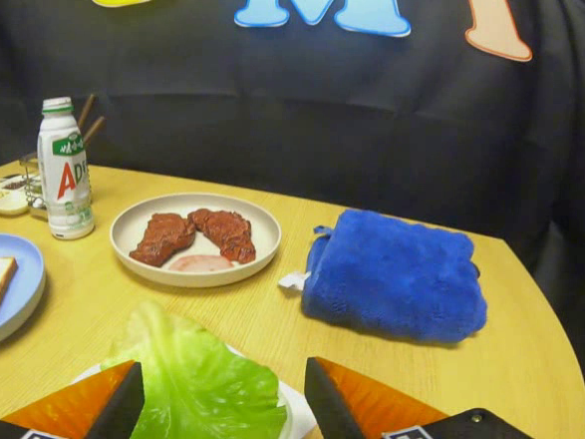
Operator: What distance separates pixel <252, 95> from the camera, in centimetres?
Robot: Depth: 57.7 cm.
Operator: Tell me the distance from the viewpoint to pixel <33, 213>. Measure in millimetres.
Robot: Approximately 376 mm.
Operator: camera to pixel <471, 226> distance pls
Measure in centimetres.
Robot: I'd estimate 64.3 cm.
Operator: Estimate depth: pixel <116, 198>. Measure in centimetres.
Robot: It's about 49.0 cm away.
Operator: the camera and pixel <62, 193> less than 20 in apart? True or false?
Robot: True.
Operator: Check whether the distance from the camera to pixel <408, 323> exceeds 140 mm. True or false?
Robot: True.
